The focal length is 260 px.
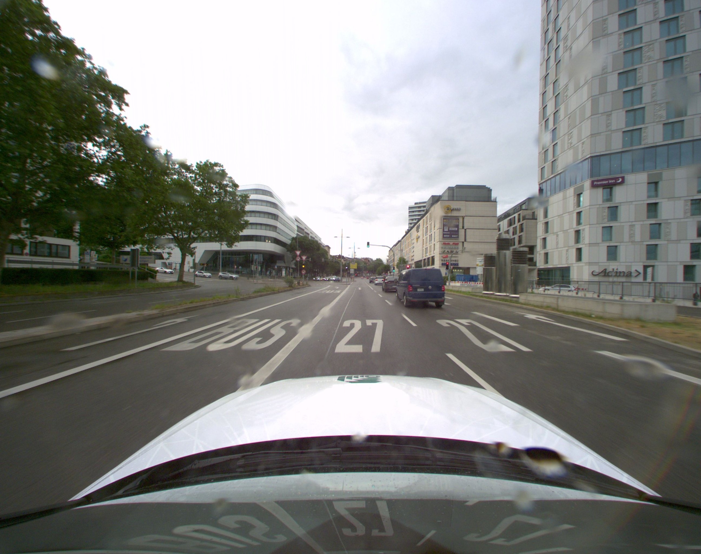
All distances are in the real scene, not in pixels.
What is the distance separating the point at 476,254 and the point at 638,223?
3081cm

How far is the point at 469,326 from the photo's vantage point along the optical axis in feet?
26.5

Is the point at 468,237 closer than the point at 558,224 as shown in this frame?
No

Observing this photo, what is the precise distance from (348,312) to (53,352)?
8.36m

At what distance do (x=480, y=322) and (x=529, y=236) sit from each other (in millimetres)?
71331

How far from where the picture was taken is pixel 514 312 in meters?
10.9

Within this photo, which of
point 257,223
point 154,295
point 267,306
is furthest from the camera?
point 257,223

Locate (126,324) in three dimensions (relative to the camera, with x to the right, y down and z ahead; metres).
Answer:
(-7.52, 1.58, 8.62)

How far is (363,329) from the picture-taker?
7.69 metres

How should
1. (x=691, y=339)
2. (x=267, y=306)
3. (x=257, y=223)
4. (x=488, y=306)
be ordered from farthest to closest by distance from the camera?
1. (x=257, y=223)
2. (x=267, y=306)
3. (x=488, y=306)
4. (x=691, y=339)

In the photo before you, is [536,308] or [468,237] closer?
[536,308]

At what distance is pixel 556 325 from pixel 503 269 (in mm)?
10121

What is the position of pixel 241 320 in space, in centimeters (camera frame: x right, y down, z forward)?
(-407, 157, 935)

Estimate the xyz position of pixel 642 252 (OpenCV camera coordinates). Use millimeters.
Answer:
(40551, -3163, 37023)

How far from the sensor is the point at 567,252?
44.3 meters

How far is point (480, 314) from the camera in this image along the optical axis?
34.7ft

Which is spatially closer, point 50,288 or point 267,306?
point 267,306

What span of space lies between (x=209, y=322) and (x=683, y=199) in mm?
56901

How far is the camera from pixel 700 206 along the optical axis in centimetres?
3469

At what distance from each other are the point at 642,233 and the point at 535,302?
40308 mm

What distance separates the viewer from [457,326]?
7869mm

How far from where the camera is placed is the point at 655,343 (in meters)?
5.77

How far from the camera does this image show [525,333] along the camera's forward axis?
23.0 feet
